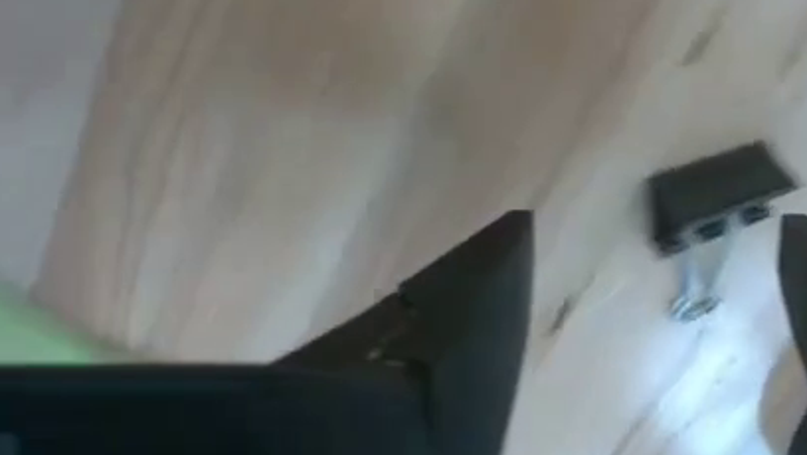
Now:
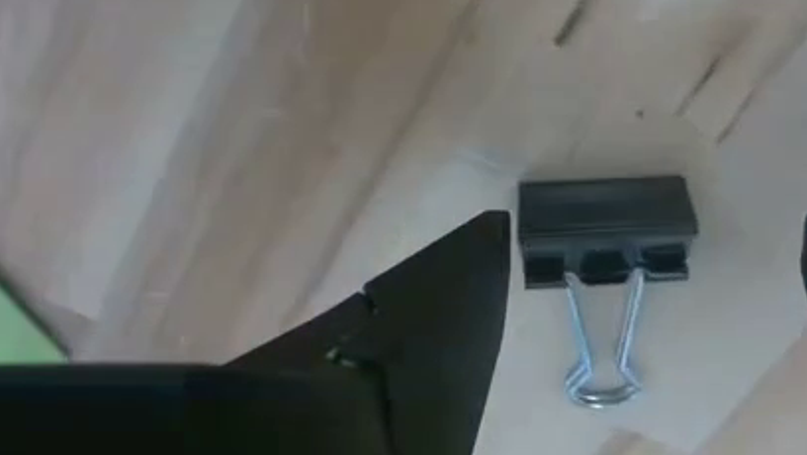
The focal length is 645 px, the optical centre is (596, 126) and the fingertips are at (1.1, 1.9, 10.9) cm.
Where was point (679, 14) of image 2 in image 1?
[778, 21]
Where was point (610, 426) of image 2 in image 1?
[698, 328]
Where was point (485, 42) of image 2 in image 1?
[628, 77]
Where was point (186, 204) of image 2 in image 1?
[372, 257]
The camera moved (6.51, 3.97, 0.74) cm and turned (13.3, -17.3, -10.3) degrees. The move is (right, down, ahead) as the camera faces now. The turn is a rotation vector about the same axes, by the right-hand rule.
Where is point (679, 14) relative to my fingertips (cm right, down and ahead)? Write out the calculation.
Match in image 1: (778, 21)
Lens distortion: small
Corrected for the turn = (778, 21) rotated by (-13.3, 17.3, 10.3) degrees = (1019, 226)
Disparity in x = 1019 - 679 = 340 px
Pixels from centre = 1019 - 596 = 423 px
Depth = (focal length * move right - pixels from centre * move ahead) / disparity = (645 * 6.51 - 423 * 0.74) / 340 = (4198.95 - 313.02) / 340 = 3885.93 / 340 = 11.4 cm
Right of the camera = (x - centre x) * depth / focal length = (679 - 596) * 11.4 / 645 = 1.5 cm
Down from the camera = (y - centre y) * depth / focal length = (14 - 126) * 11.4 / 645 = -2.0 cm
Offset = (right, down, depth) - fingertips = (1.5, -2.0, 11.4) - (1.1, 1.9, 10.9) = (0.4, -3.9, 0.5) cm
Between the fingers? no
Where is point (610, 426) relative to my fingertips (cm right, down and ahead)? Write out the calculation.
Match in image 1: (698, 328)
Lens distortion: small
Corrected for the turn = (698, 328) rotated by (-13.3, 17.3, 10.3) degrees = (877, 579)
Disparity in x = 877 - 610 = 267 px
Pixels from centre = 877 - 596 = 281 px
Depth = (focal length * move right - pixels from centre * move ahead) / disparity = (645 * 6.51 - 281 * 0.74) / 267 = (4198.95 - 207.94) / 267 = 3991.01 / 267 = 14.9 cm
Right of the camera = (x - centre x) * depth / focal length = (610 - 596) * 14.9 / 645 = 0.3 cm
Down from the camera = (y - centre y) * depth / focal length = (426 - 126) * 14.9 / 645 = 6.9 cm
Offset = (right, down, depth) - fingertips = (0.3, 6.9, 14.9) - (1.1, 1.9, 10.9) = (-0.8, 5.0, 4.0) cm
Between the fingers? no
